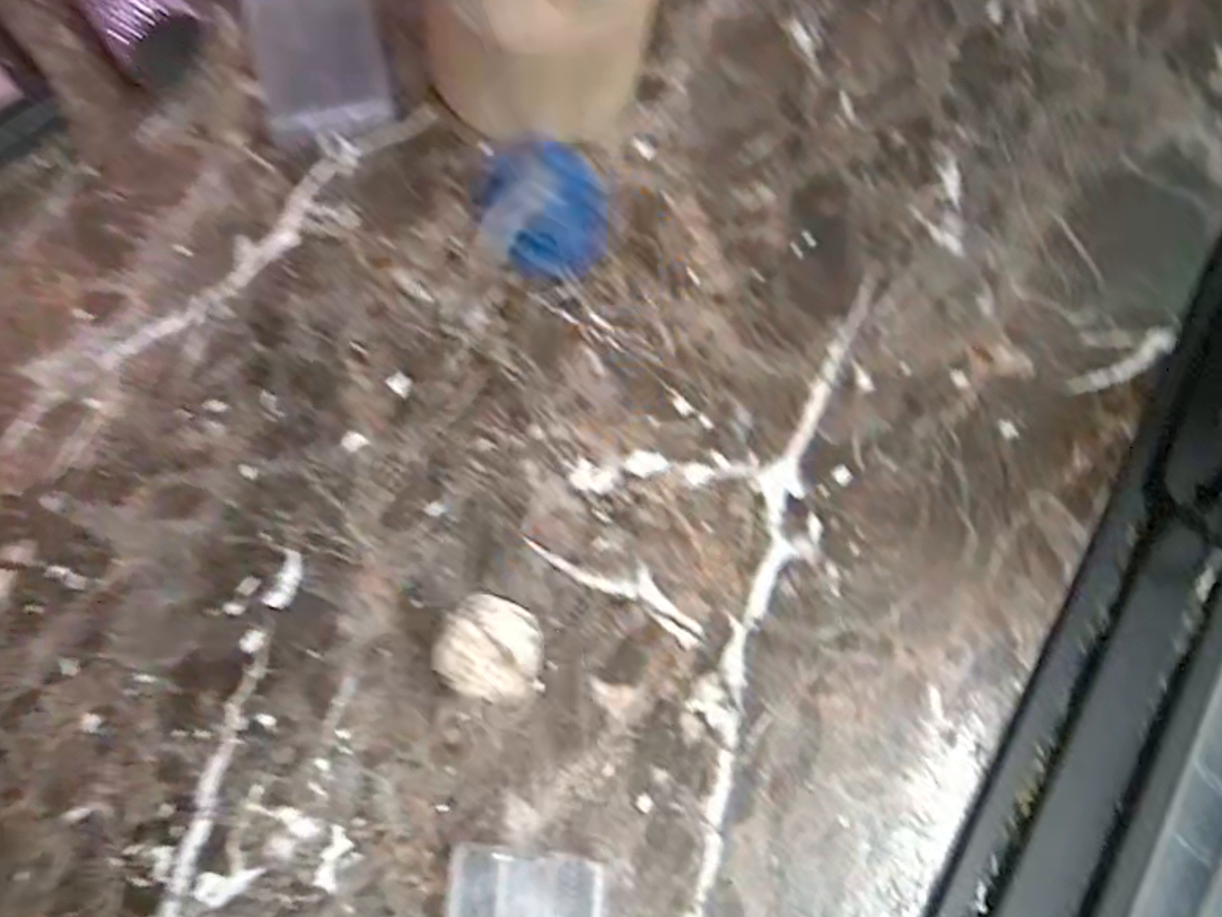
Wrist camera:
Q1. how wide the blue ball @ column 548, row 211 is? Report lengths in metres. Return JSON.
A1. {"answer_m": 0.063}

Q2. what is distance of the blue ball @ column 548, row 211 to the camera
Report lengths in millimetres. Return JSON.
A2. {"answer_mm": 441}

